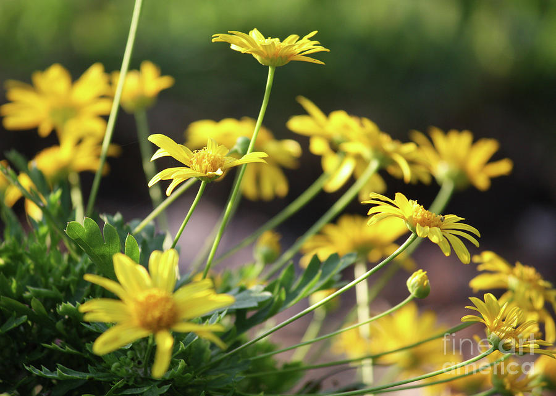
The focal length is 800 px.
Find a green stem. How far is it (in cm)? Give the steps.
Pixel: (364, 357)
Edges: (246, 375), (472, 324)
Apparent span = sqrt((472 - 246)**2 + (375 - 324)**2) = 232 px
Real span ~ 10.0 cm
Distance from the camera = focal length * real span / apparent span = 800 * 10.0 / 232 = 34.5 cm
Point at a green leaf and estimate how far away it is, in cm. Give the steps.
Pixel: (96, 243)
Edges: (76, 221), (115, 279)
Apparent span = sqrt((115 - 76)**2 + (279 - 221)**2) = 70 px
Real span ~ 2.6 cm
Distance from the camera = focal length * real span / apparent span = 800 * 2.6 / 70 = 29.7 cm
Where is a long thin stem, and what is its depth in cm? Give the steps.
Pixel: (321, 302)
Edges: (204, 369), (416, 237)
Apparent span = sqrt((416 - 204)**2 + (369 - 237)**2) = 250 px
Real span ~ 9.3 cm
Distance from the camera = focal length * real span / apparent span = 800 * 9.3 / 250 = 29.8 cm
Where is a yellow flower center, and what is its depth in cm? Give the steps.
Pixel: (155, 310)
Edges: (138, 295), (172, 325)
Apparent span = sqrt((172 - 138)**2 + (325 - 295)**2) = 45 px
Real span ~ 1.5 cm
Distance from the camera = focal length * real span / apparent span = 800 * 1.5 / 45 = 26.7 cm
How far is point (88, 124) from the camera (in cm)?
49.9
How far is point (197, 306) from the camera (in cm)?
26.2
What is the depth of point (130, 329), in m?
0.259
